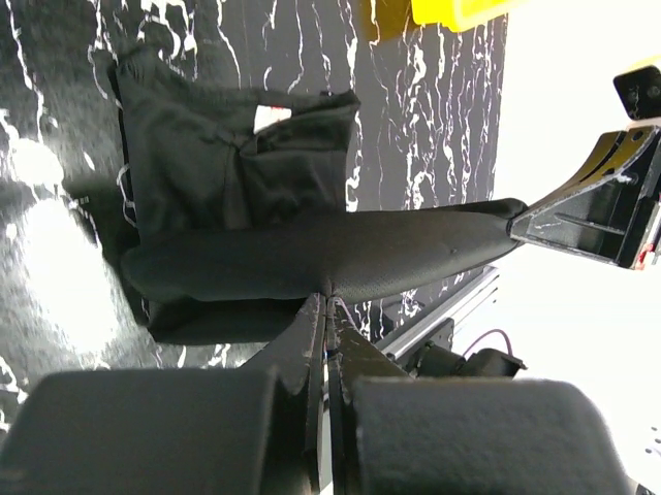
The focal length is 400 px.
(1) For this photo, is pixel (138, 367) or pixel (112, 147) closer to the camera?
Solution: Pixel (112, 147)
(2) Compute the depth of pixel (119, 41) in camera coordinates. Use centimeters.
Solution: 24.8 centimetres
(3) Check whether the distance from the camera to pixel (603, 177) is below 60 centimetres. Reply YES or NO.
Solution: YES
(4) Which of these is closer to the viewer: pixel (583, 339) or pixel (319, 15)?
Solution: Pixel (319, 15)
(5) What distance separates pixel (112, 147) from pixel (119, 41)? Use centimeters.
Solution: 6.5 centimetres
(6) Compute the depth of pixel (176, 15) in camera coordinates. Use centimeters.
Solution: 26.9 centimetres
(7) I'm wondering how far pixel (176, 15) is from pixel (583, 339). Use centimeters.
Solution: 83.9 centimetres
